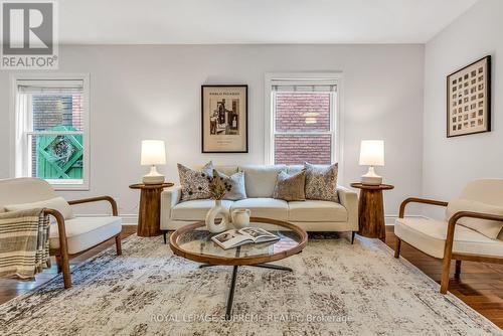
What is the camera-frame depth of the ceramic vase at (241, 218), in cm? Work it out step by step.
Edges: (240, 208), (240, 228)
Real size parallel to the image plane ≈ 15.3 cm
Size in pixels = 228 - 208 = 20 px
Focal length ≈ 260 px
Depth = focal length * real size / size in pixels = 260 * 15.3 / 20 = 198.9 cm
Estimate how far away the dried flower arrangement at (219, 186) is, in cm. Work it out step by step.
Edges: (215, 169), (215, 199)
Real size parallel to the image plane ≈ 23.7 cm
Size in pixels = 199 - 169 = 30 px
Depth = focal length * real size / size in pixels = 260 * 23.7 / 30 = 205.4 cm
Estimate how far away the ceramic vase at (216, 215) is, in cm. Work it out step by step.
Edges: (217, 199), (217, 233)
Real size parallel to the image plane ≈ 25.9 cm
Size in pixels = 233 - 199 = 34 px
Depth = focal length * real size / size in pixels = 260 * 25.9 / 34 = 198.1 cm
